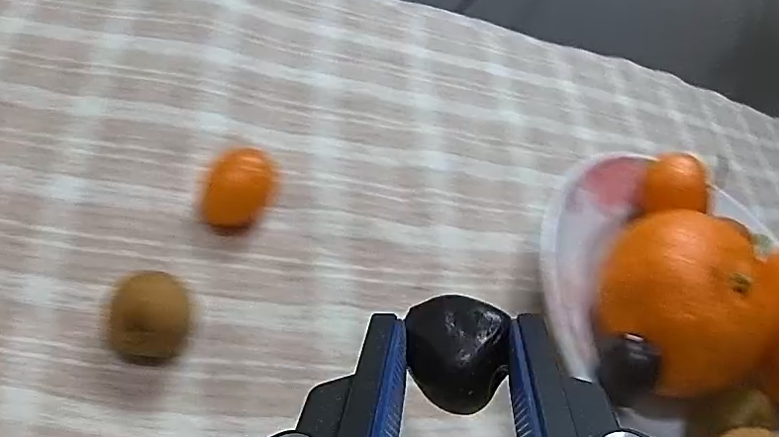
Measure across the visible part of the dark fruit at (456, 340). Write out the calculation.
Actual size ≈ 2.5 cm
Edges: (455, 414), (458, 296)
Size in pixels = sqrt((458 - 455)^2 + (414 - 296)^2) = 118 px
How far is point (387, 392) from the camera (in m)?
0.10
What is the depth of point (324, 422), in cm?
8.7
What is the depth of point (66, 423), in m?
0.13
